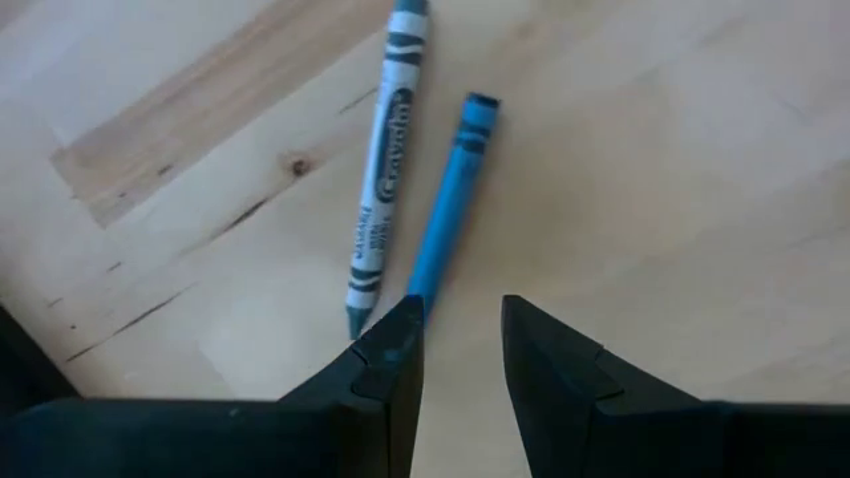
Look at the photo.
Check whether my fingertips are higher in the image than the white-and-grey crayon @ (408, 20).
no
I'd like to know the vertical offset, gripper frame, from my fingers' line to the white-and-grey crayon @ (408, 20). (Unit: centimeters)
up: 7.0 cm
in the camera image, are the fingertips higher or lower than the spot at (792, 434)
higher
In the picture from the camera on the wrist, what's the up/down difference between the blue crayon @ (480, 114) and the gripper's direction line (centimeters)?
up: 4.9 cm
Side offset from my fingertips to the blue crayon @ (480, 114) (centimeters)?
right: 0.3 cm
